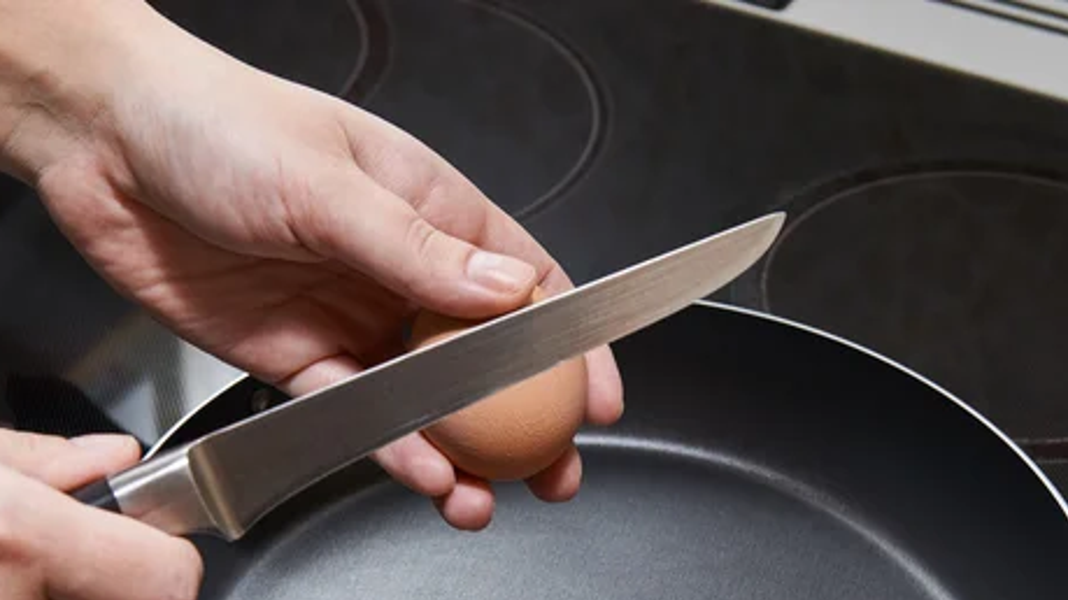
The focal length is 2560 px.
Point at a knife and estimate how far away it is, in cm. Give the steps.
Location: (408, 394)
Edges: (94, 505), (778, 226)
Apparent size = √((778 - 94)² + (505 - 226)²) = 739 px
Real size ≈ 18.7 cm
Depth = focal length · real size / apparent size = 2560 · 18.7 / 739 = 64.8 cm
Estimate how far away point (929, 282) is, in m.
0.827
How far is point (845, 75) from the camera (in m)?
0.897
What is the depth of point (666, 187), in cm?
85.9
